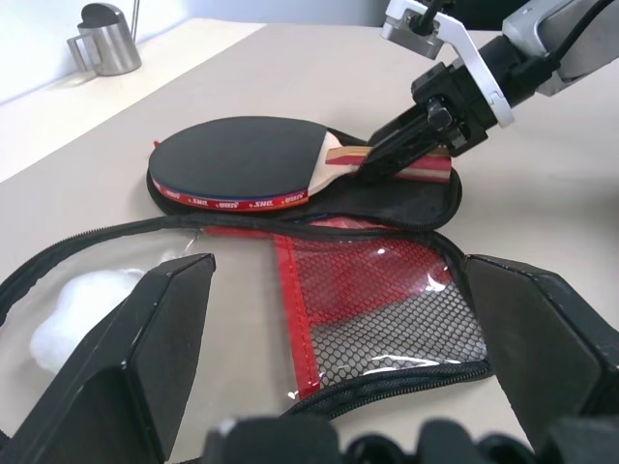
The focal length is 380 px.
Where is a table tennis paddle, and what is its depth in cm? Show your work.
Pixel: (248, 163)
Opposite edges: (149, 163), (360, 163)
Size in the image = 360 − 149 = 211 px
Actual size ≈ 17.9 cm
Distance from the camera = focal length × actual size / size in the image = 380 × 17.9 / 211 = 32.2 cm
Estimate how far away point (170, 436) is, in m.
0.071
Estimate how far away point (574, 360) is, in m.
0.062
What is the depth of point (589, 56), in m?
0.223
